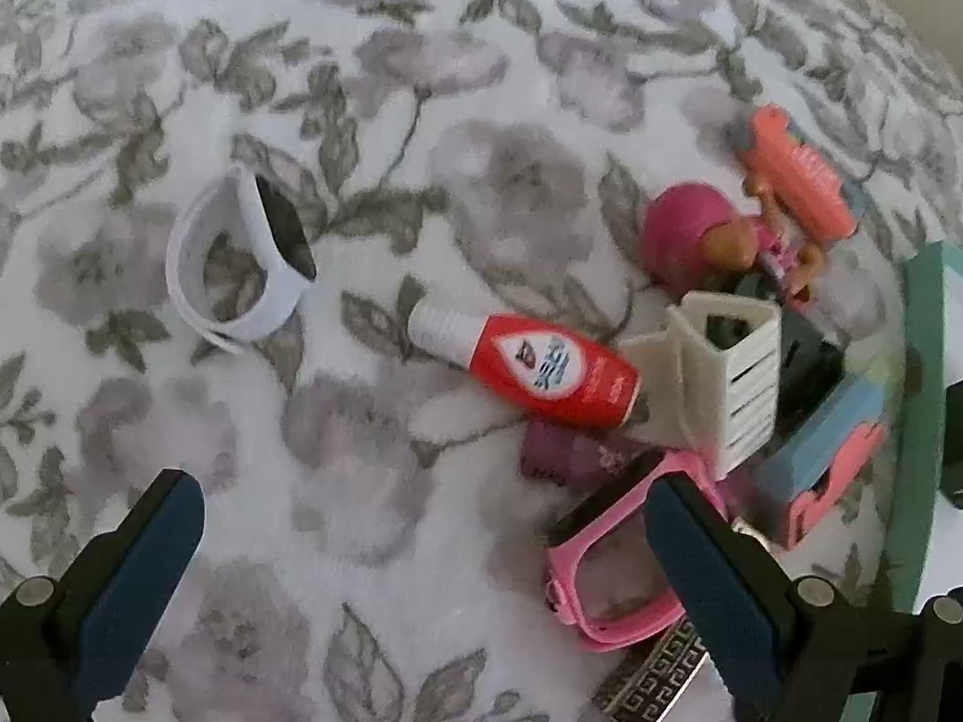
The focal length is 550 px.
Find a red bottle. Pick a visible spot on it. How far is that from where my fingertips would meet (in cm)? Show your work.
Where the fingertips would meet: at (420, 466), depth ≈ 13.1 cm
Red bottle: at (559, 375), depth ≈ 16.4 cm
Ahead = object depth - fingertip depth = 16.4 - 13.1 = 3.3 cm
Right of the fingertips ≈ 4.2 cm
Down from the fingertips ≈ -1.9 cm
Distance = sqrt(ahead^2 + right^2 + down^2) = sqrt(3.3^2 + 4.2^2 + (-1.9)^2) = 5.7 cm
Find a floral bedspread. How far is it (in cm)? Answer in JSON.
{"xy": [469, 47], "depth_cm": 23.2}
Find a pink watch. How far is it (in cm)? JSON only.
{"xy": [614, 500], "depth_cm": 14.9}
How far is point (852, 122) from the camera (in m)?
0.232
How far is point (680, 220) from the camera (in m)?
0.171
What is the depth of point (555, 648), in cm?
15.4
